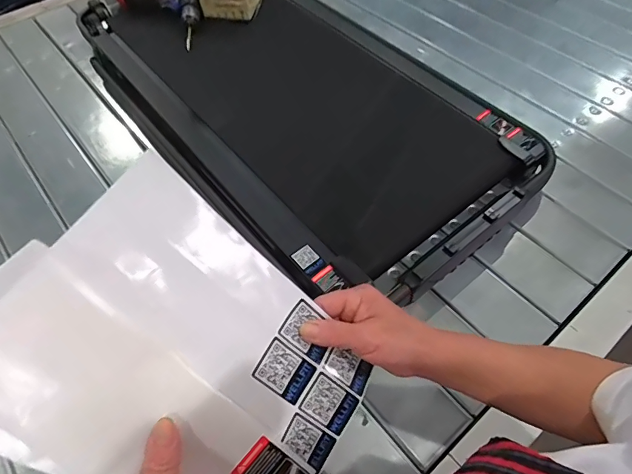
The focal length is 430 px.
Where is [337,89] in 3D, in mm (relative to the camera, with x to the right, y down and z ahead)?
(44, -296, 856)

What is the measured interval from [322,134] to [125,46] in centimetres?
52.1

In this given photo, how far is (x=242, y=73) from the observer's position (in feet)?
3.143

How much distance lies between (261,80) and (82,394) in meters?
0.819

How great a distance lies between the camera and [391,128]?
81.5 cm

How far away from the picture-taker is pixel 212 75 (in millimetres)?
984

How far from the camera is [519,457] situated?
26.1cm

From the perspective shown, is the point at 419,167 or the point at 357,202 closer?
the point at 419,167

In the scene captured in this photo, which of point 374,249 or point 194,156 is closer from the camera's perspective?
point 194,156

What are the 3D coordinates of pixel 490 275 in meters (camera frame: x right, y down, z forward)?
(0.287, 0.063, 0.692)

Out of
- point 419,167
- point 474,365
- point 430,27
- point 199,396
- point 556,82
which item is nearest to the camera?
point 199,396

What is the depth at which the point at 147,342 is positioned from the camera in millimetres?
281

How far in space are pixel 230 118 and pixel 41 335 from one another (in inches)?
33.20

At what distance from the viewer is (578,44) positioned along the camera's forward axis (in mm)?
1035

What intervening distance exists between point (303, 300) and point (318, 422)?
0.334ft

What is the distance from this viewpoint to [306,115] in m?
0.934

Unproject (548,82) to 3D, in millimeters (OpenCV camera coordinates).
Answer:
(547, -364, 980)

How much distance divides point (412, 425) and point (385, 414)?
0.123ft

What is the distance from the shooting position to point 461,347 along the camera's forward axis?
354 millimetres

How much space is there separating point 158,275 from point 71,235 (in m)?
0.056

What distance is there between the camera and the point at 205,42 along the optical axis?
3.292 ft

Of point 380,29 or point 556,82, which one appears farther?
point 380,29

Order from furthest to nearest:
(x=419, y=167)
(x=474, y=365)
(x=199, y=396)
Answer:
(x=419, y=167) > (x=474, y=365) > (x=199, y=396)
